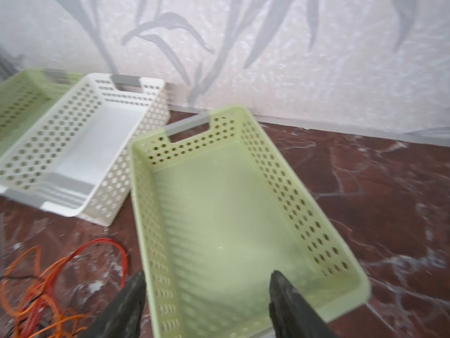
Please report the left/right offset of the white basket at (63, 170) from the gripper. Report lengths in centimeters. Positive means left.
=> 29.5
Should the end effector go left or right so it's aligned with the pale green basket at (232, 220)?
=> right
Does the TCP fall short of the pale green basket at (232, 220) after 30 centimeters along its heading? Write 1 for yes and 0 for no.
=> 0
Along the approach vector, what's the offset from the TCP to the white basket at (63, 170) in centimeters?
=> 29.9
